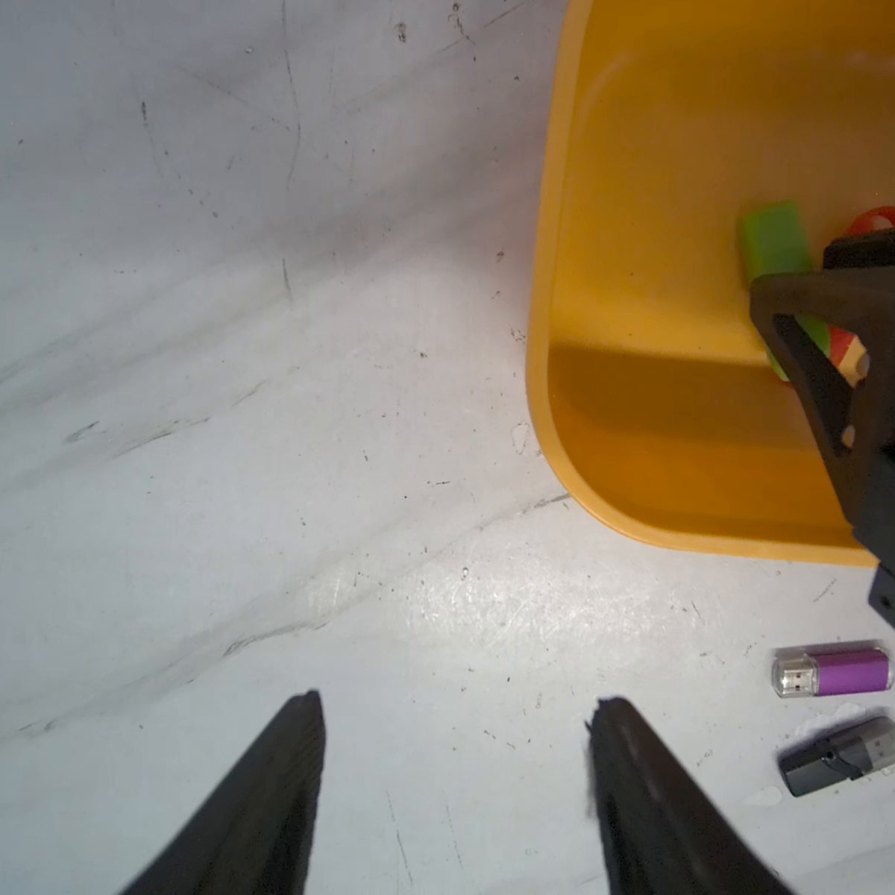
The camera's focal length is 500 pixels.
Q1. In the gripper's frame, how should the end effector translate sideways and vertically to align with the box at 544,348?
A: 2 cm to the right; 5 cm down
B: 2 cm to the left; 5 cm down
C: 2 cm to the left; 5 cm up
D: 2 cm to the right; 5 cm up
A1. D

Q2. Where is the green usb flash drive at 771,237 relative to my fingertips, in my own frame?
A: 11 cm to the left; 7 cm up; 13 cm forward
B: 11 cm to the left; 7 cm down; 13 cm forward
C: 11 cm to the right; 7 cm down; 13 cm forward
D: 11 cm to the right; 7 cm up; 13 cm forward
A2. D

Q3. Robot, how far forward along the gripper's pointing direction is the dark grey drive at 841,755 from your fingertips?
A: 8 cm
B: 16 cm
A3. A

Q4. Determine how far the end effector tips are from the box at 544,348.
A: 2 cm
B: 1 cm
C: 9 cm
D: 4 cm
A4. C

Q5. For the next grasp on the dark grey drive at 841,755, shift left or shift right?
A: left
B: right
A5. B

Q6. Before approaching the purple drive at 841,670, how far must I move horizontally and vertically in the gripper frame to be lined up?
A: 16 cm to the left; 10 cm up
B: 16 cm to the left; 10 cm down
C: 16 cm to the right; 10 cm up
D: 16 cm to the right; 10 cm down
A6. D

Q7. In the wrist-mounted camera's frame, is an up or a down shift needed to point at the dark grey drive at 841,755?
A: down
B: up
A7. A

